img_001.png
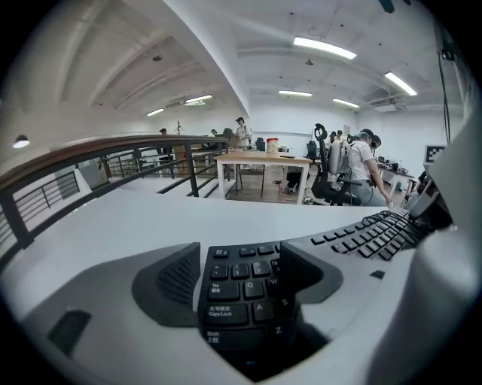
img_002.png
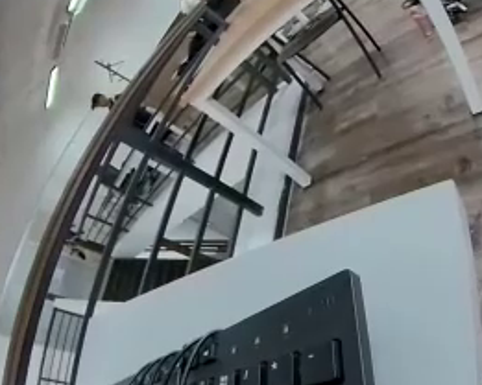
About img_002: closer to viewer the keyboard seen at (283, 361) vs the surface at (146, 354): The keyboard seen at (283, 361)
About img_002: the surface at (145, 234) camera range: 4.8 m
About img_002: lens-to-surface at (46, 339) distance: 4.6 m
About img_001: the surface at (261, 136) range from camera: 5.1 m
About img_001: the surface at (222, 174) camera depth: 1.2 m
